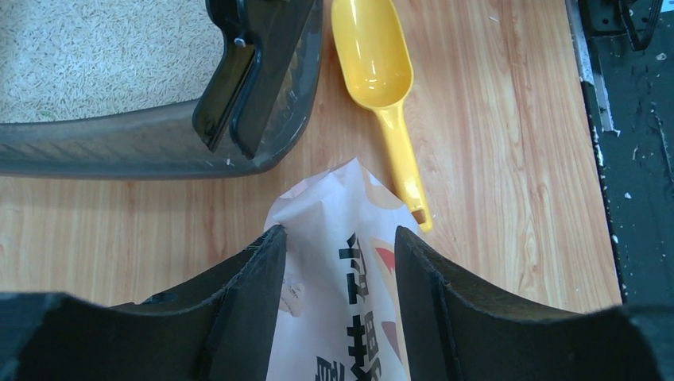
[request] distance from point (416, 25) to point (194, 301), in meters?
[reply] about 0.360 meters
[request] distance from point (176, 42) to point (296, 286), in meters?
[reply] about 0.308 meters
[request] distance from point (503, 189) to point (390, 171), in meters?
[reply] about 0.113 meters
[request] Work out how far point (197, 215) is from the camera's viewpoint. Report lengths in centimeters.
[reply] about 31.4 centimeters
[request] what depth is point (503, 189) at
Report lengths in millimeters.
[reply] about 321 millimeters
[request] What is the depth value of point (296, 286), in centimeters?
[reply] about 14.1 centimeters
